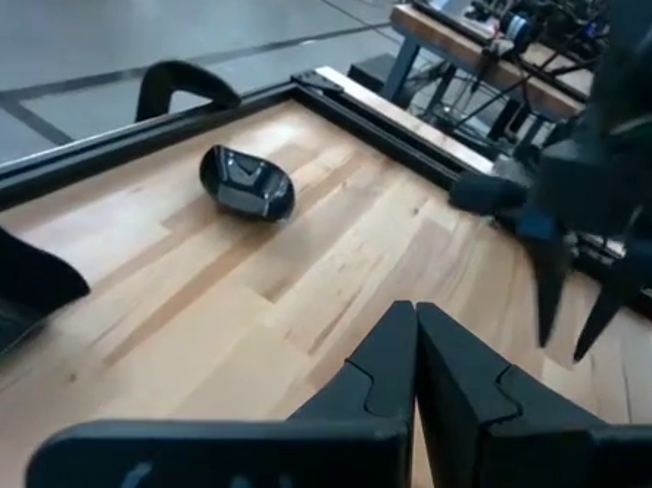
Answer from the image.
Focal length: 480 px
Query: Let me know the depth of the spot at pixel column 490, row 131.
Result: About 2.825 m.
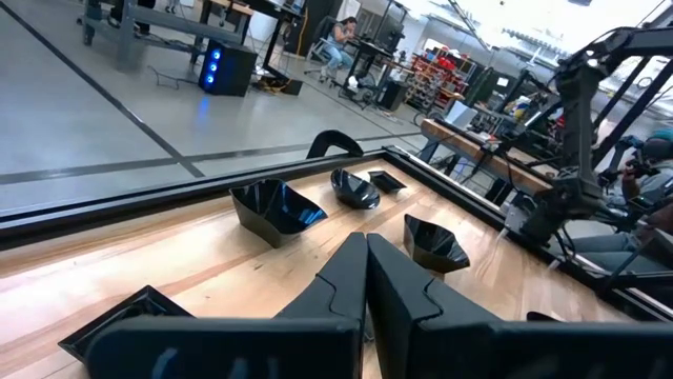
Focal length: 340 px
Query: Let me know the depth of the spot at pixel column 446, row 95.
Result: About 4.829 m.
